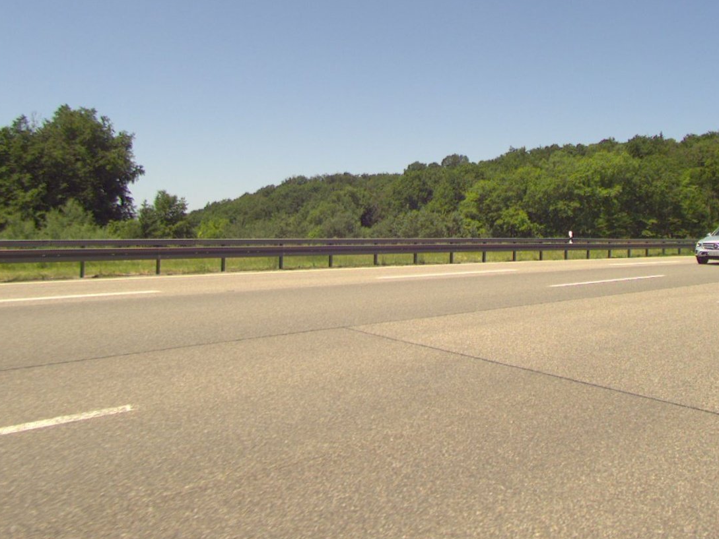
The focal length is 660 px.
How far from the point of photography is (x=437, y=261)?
81.4 feet

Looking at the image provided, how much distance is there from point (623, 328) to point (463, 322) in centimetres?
217

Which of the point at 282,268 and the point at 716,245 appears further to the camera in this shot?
the point at 716,245

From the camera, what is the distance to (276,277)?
16584 millimetres

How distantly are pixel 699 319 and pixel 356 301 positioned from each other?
5.46 metres

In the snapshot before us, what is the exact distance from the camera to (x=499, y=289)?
46.0ft

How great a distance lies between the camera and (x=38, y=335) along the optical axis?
811cm

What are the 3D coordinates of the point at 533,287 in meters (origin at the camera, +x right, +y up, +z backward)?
(3.82, -0.38, -14.51)

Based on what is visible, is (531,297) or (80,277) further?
(80,277)

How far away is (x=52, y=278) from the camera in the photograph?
15.9 metres

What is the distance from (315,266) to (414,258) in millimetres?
4753

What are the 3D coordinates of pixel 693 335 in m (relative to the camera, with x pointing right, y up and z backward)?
(4.33, -0.81, -8.61)

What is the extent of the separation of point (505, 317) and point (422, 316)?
1302mm

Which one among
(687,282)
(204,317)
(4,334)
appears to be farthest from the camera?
(687,282)

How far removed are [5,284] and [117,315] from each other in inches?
238

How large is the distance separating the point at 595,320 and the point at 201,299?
21.7ft

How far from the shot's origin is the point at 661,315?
10462 millimetres

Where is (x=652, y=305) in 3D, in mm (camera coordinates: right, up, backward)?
(5181, -597, -11698)

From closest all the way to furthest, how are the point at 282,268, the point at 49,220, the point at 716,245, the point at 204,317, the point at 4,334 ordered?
1. the point at 4,334
2. the point at 204,317
3. the point at 282,268
4. the point at 716,245
5. the point at 49,220

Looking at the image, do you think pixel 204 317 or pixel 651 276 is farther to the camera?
pixel 651 276

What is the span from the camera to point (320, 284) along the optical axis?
15.0 m

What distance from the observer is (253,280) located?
15.5 metres

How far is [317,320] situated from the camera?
31.0ft
